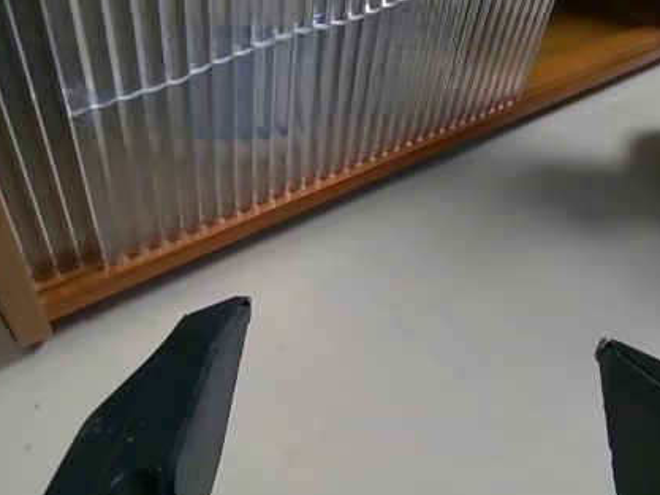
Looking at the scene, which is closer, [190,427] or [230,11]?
[190,427]

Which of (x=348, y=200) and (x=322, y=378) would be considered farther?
(x=348, y=200)

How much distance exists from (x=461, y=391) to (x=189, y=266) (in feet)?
0.36

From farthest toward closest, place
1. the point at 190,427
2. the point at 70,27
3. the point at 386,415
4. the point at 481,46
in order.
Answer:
the point at 481,46 → the point at 386,415 → the point at 70,27 → the point at 190,427

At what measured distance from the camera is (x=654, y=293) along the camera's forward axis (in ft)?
0.87

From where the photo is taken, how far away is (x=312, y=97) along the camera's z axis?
229mm

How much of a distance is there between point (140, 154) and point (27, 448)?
9.2 centimetres

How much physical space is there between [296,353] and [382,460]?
4.9cm

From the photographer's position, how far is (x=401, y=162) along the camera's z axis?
28.3 centimetres

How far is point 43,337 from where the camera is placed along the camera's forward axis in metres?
0.20

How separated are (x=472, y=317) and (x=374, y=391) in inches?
2.18

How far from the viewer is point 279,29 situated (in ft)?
0.66

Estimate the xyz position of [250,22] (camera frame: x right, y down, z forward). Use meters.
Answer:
(-0.023, -0.066, 0.193)

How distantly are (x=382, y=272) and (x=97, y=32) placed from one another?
134mm

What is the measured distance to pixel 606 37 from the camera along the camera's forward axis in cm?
40.7

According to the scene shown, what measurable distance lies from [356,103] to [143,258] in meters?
0.10

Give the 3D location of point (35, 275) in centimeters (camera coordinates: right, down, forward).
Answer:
(-9.0, 0.9, 19.9)

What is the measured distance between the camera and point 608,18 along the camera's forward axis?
42.9cm

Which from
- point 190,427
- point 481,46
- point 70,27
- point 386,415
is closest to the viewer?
point 190,427

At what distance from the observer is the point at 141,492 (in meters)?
0.07

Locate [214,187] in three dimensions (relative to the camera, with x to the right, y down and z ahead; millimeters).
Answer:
(-40, -21, 225)

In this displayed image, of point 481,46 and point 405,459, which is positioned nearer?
point 405,459

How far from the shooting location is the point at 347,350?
22.2cm
